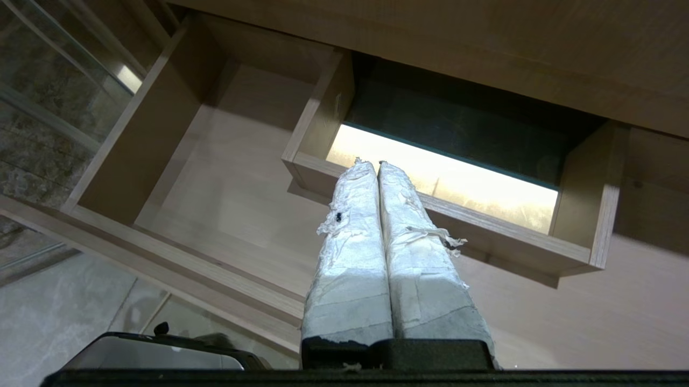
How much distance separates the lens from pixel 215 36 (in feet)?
1.938

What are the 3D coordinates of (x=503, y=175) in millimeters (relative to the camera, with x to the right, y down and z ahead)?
(259, -30, 573)

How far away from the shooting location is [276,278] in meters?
0.517

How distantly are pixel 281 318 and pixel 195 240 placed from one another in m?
0.274

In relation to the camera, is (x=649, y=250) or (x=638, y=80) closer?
(x=638, y=80)

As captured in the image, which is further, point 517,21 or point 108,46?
point 108,46

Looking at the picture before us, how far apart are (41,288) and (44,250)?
0.284 feet

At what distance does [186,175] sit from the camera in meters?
0.586

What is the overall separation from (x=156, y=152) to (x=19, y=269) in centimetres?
56.1

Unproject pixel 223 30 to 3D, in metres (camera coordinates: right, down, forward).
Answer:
(-0.202, -0.267, 0.565)

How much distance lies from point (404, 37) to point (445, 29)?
0.050 meters

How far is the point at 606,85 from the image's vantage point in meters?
0.342

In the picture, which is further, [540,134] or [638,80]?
[540,134]

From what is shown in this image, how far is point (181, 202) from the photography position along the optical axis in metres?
0.572

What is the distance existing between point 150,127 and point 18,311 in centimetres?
61.9

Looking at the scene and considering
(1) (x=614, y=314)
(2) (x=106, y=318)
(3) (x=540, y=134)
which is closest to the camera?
(1) (x=614, y=314)

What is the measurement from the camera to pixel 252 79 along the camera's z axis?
636 mm

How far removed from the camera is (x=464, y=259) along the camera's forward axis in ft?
1.651

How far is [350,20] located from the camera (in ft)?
1.288

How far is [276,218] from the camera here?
54.8 cm

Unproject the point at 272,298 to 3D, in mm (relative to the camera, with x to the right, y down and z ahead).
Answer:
(-84, 120, 394)

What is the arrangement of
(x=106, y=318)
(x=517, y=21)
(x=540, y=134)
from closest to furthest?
(x=517, y=21), (x=540, y=134), (x=106, y=318)

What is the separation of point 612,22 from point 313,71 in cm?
40.8
